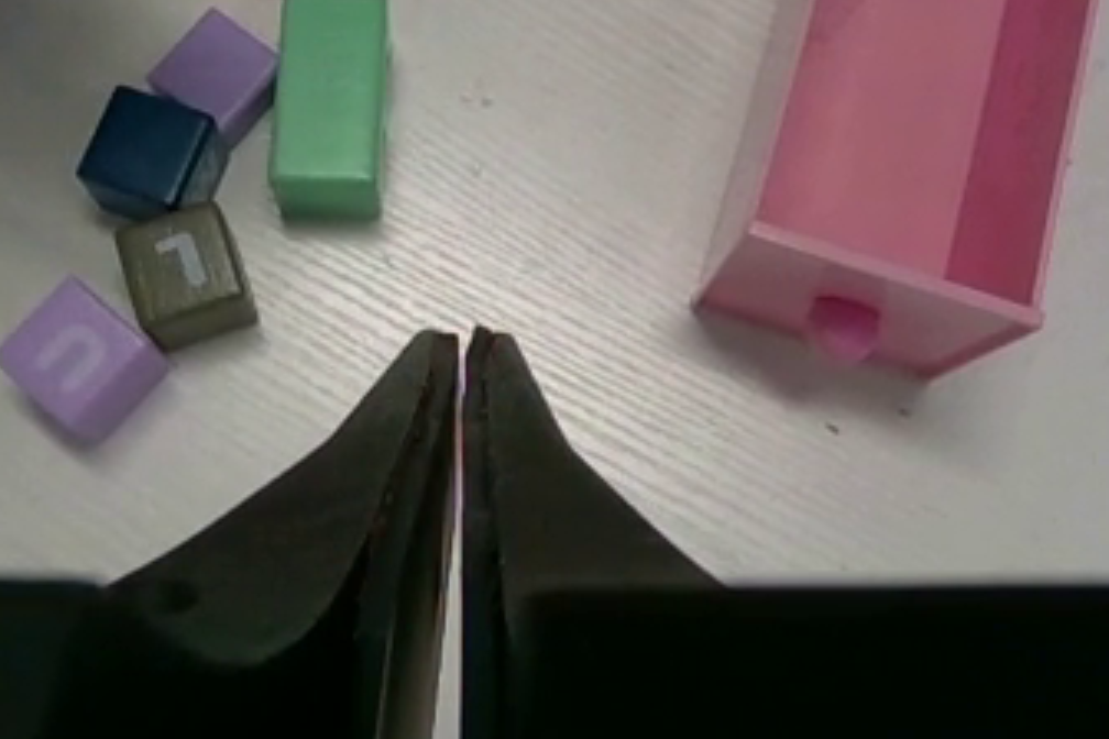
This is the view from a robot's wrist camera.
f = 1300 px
1. If the photo were rotated 180 degrees, which side would the green block located at (325, 136) end up on, left or right?
right
2. Suppose another picture is butted against this photo's right edge. Is the lilac block located at (74, 357) nearer that shared border than the opposite edge?
no
3. Counting pixel columns from the left edge, does the green block located at (325, 136) sit in a higher-numbered column than the blue cube located at (156, 160)?
yes
